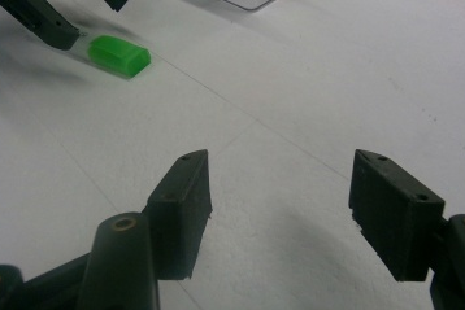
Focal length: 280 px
What's the distance to the green highlighter from the camera position (mm)? Roughly is fine. Don't use digits.

two hundred one millimetres

Compared to 40 millimetres, is the green highlighter wider? (yes/no)

no

How long is the green highlighter please (mm)? Roughly is fine. Don't use digits.

forty-three millimetres

